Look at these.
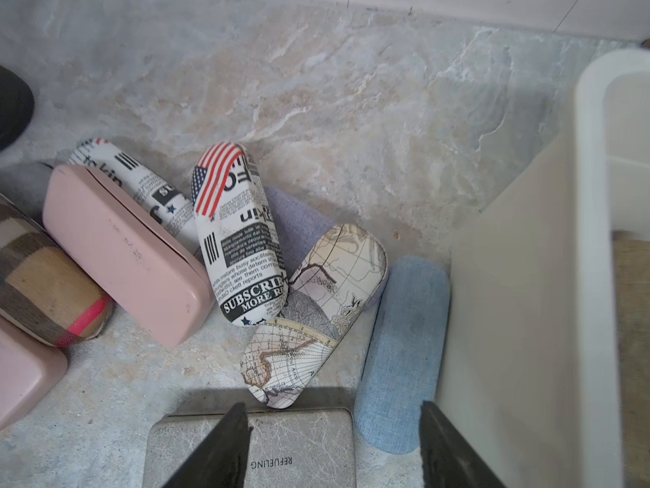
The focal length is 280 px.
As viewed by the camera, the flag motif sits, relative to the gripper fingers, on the left.
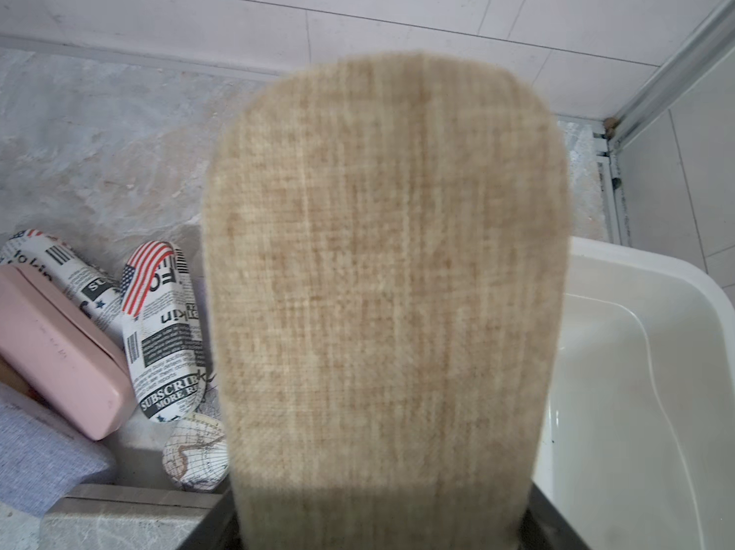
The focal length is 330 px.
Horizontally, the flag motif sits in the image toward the left.
